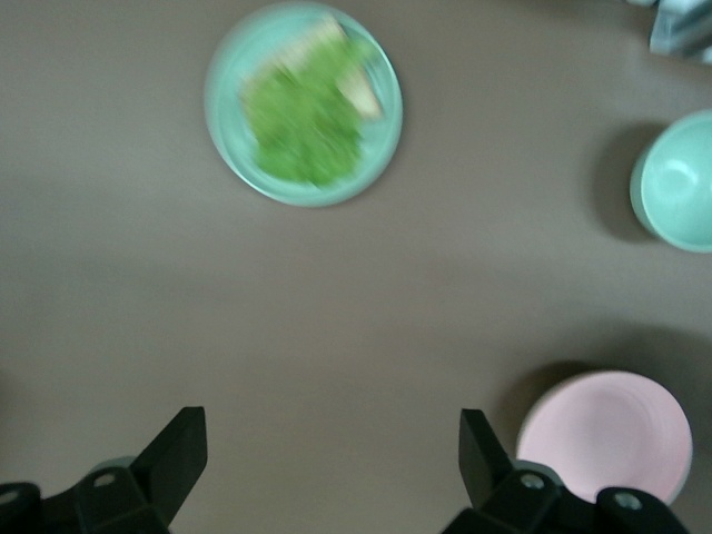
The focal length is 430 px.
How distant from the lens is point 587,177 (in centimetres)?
45.4

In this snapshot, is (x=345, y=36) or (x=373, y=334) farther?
(x=373, y=334)

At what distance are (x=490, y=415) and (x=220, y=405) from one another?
30.9 cm

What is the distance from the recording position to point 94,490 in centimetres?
10.3

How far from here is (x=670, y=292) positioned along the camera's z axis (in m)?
0.47

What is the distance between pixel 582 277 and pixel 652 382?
12.3cm

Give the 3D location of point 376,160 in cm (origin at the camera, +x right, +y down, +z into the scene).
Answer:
(1.8, -11.4, 44.4)

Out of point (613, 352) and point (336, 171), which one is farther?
point (613, 352)

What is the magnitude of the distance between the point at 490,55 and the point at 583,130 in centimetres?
12.6

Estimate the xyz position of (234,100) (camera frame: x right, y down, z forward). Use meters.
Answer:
(-0.129, -0.177, 0.443)

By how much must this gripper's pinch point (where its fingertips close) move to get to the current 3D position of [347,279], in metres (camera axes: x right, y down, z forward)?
(-0.003, -0.054, 0.311)

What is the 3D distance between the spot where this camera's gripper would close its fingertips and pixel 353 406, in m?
0.34

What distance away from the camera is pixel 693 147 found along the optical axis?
423mm

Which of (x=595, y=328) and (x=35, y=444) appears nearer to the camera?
(x=595, y=328)

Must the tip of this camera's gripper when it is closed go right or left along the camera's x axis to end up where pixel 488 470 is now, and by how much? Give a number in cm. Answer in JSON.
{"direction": "right", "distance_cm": 4.5}

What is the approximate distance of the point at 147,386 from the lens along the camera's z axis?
1.620 feet

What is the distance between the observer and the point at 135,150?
1.519 ft

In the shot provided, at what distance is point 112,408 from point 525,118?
0.56 m

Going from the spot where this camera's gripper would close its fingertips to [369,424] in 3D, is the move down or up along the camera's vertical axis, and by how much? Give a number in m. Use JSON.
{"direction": "down", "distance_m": 0.113}

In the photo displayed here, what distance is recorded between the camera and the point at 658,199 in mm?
434

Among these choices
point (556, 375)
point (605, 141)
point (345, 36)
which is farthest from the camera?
point (556, 375)

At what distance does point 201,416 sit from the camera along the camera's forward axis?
0.487 feet

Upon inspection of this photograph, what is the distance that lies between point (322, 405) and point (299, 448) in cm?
6.0

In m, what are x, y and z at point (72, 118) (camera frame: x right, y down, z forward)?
(-0.309, -0.165, 0.460)

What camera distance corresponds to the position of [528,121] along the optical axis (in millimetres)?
449

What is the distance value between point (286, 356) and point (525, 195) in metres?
0.32

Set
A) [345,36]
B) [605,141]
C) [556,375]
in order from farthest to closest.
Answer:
[556,375], [605,141], [345,36]
